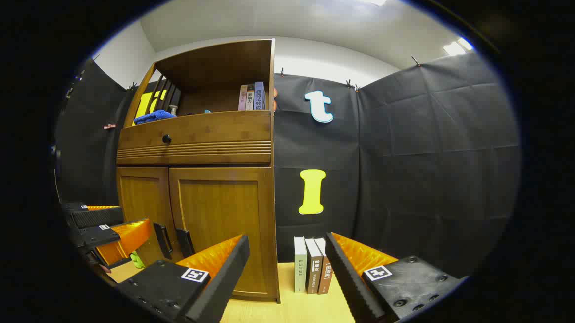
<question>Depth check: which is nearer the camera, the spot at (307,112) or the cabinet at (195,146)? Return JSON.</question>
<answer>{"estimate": "cabinet at (195,146)"}</answer>
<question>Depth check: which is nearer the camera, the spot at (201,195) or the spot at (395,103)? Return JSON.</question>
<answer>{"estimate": "spot at (201,195)"}</answer>
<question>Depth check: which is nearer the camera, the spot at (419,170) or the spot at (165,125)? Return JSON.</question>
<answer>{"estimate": "spot at (165,125)"}</answer>
